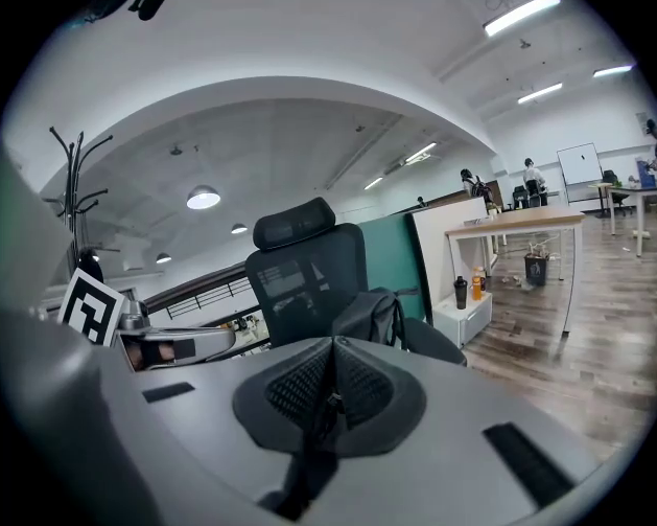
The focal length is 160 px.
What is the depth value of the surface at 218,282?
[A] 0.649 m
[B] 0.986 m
A
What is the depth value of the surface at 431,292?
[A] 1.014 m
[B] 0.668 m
A
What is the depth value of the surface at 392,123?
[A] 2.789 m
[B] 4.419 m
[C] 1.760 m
A
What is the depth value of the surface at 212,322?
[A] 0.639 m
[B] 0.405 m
A
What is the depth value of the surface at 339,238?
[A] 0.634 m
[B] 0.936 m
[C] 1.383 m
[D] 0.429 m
A
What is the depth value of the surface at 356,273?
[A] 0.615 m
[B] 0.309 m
A
